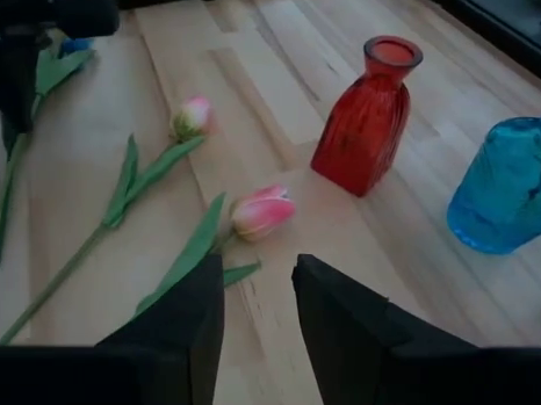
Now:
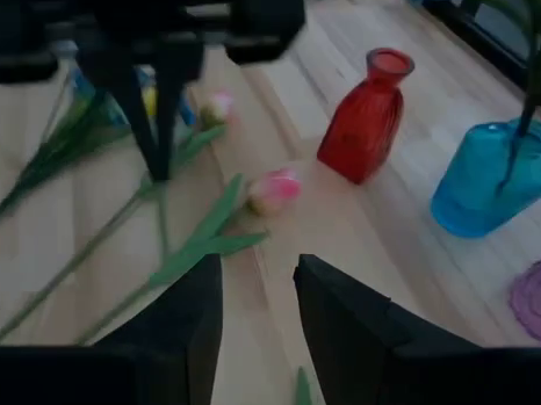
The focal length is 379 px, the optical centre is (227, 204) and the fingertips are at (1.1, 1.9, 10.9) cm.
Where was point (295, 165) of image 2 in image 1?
[286, 177]
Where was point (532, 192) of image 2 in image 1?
out of view
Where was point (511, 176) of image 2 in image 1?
out of view
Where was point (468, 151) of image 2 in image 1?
[492, 153]
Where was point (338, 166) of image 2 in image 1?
[337, 176]
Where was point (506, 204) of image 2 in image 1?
[540, 216]
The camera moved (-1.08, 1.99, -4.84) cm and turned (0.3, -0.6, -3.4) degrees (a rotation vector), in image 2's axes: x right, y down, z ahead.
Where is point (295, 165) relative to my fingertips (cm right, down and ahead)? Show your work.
Match in image 1: (286, 177)
Lens distortion: small
With the camera's turn undone = (286, 177) rotated by (-0.3, 0.6, 3.4) degrees = (291, 183)
Shift in y = 183 - 165 = 18 px
Pixels from centre = 183 - 204 = -21 px
Depth = (focal length * move down - pixels from centre * move ahead) / shift = (379 * 1.99 - (-21) * (-4.84)) / 18 = (754.21 - 101.64) / 18 = 652.57 / 18 = 36.3 cm
Right of the camera = (x - centre x) * depth / focal length = (295 - 227) * 36.3 / 379 = 6.5 cm
Down from the camera = (y - centre y) * depth / focal length = (165 - 204) * 36.3 / 379 = -3.7 cm
Offset = (right, down, depth) - fingertips = (6.5, -3.7, 36.3) - (1.1, 1.9, 10.9) = (5.4, -5.6, 25.4) cm
Is that point where the fingertips would close? no
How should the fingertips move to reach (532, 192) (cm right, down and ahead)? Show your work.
Match in image 1: out of view, so can't triangulate
Depth by eye ≈ 26.3 cm
Right of the camera ≈ 21.4 cm
Down from the camera ≈ -0.9 cm
Offset = (right, down, depth) - fingertips = (21.4, -0.9, 26.3) - (1.1, 1.9, 10.9) = (20.3, -2.8, 15.4) cm
Is that point where the fingertips would close? no
